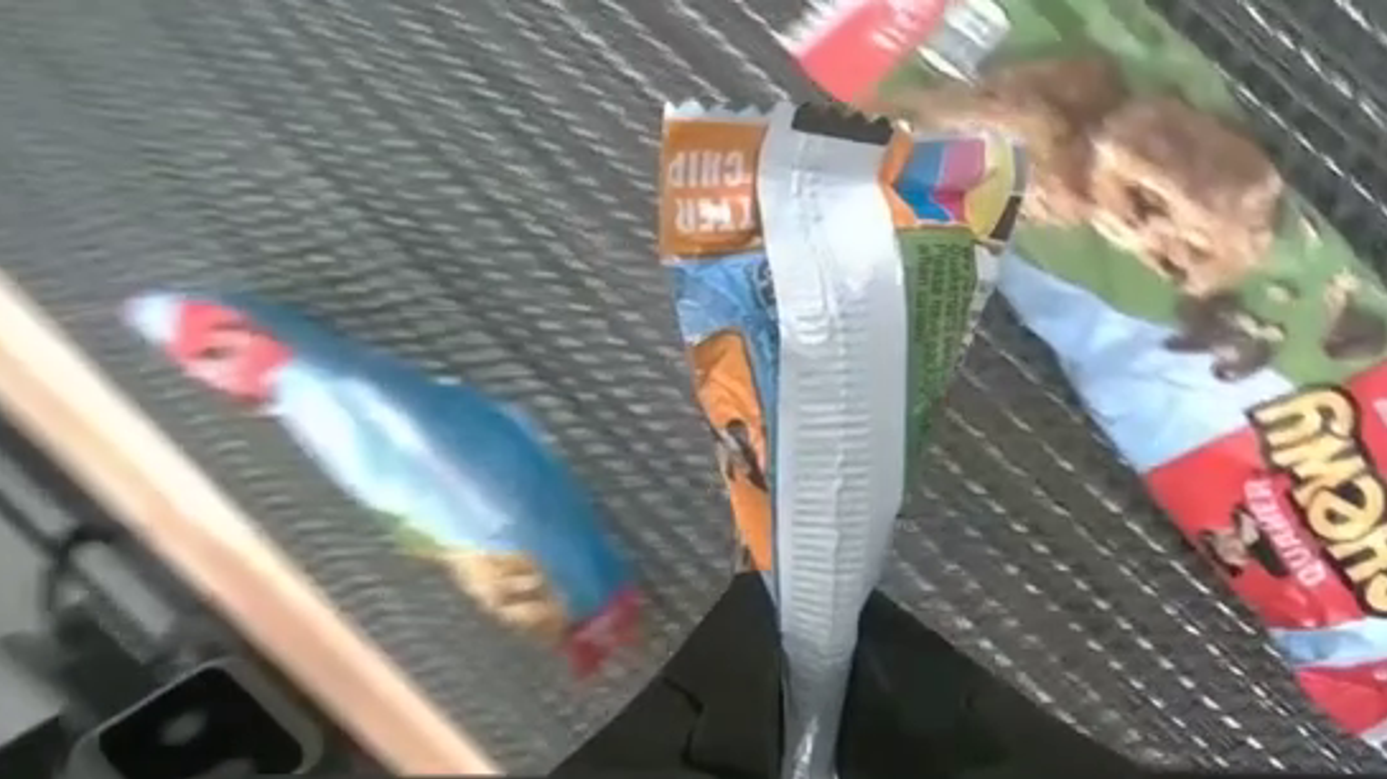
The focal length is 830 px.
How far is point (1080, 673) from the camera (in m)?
0.157
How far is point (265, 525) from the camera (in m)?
0.226
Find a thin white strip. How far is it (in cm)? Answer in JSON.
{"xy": [825, 212], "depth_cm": 8.5}
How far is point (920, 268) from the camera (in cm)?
8.5
